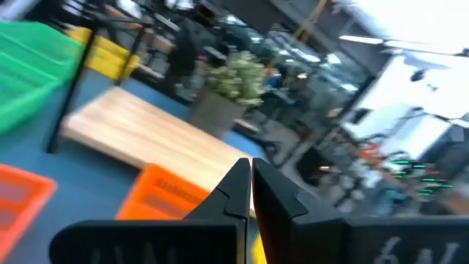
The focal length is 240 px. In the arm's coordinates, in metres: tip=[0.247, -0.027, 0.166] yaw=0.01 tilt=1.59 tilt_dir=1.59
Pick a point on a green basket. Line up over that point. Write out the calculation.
Green basket: pixel (28, 86)
Going straight down, the gripper lands: below the image
Error right in the image ≈ -0.248 m
Error up in the image ≈ 0.231 m
Image right, in the arm's axes = (cos(yaw), sin(yaw)) = (cos(0.01), sin(0.01)) = (1.000, 0.010)
Image up, in the arm's axes = (-sin(yaw), cos(yaw)) = (-0.010, 1.000)
Move = error right × image right + error up × image up = -0.248 × (1.000, 0.010) + 0.231 × (-0.010, 1.000) = (-0.250, 0.229) m
Target = tip + move = (0.247, -0.027) + (-0.250, 0.229) = (-0.003, 0.202) m
Length of the move = √((-0.250)² + 0.229²) = 0.339 m
Lined up to begin with (within 0.02 m)? 0.339 ≥ 0.02, so no
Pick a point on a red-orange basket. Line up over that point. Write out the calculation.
Red-orange basket: pixel (26, 189)
Going straight down, the gripper lands: below the image
Error right in the image ≈ -0.126 m
Error up in the image ≈ 0.083 m
Image right, in the arm's axes = (cos(yaw), sin(yaw)) = (cos(0.01), sin(0.01)) = (1.000, 0.010)
Image up, in the arm's axes = (-sin(yaw), cos(yaw)) = (-0.010, 1.000)
Move = error right × image right + error up × image up = -0.126 × (1.000, 0.010) + 0.083 × (-0.010, 1.000) = (-0.127, 0.082) m
Target = tip + move = (0.247, -0.027) + (-0.127, 0.082) = (0.120, 0.055) m
Length of the move = √((-0.127)² + 0.082²) = 0.151 m
Lined up to begin with (within 0.02 m)? 0.151 ≥ 0.02, so no
